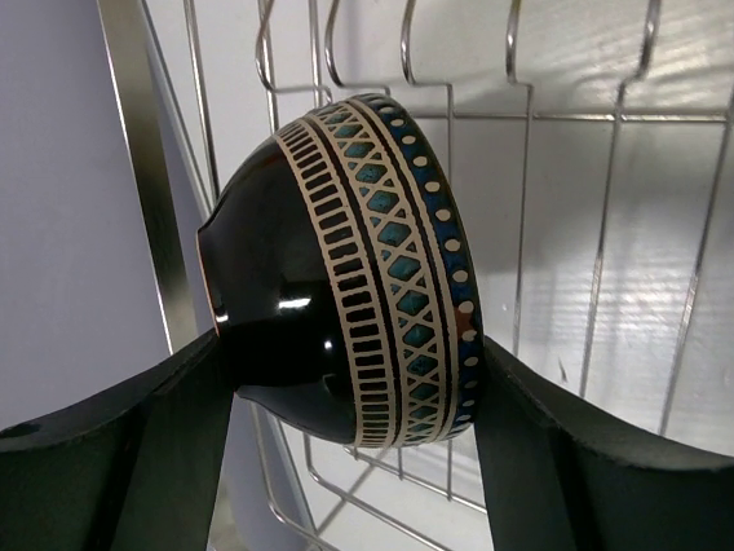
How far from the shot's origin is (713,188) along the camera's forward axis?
0.177 metres

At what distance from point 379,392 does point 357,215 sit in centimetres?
4.2

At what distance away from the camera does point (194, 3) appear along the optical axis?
1.000 feet

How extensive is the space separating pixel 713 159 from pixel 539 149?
0.063 m

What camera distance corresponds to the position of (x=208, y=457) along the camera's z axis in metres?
0.034

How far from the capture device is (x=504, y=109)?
213mm

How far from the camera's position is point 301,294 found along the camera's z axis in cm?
11.8

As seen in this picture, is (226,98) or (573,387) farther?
(226,98)

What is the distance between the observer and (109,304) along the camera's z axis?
34.9 cm

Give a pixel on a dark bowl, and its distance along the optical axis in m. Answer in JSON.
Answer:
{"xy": [354, 292], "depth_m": 0.115}

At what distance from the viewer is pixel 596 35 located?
0.185m

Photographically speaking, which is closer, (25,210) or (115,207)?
(25,210)

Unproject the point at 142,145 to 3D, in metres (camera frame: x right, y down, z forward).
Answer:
(-0.083, -0.048, 0.189)

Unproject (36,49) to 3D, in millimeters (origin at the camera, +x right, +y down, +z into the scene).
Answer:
(-210, -143, 325)

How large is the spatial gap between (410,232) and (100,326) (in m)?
0.300

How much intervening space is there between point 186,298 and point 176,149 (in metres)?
0.194

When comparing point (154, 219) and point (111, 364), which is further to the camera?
point (111, 364)

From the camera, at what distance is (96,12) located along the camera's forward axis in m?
0.353
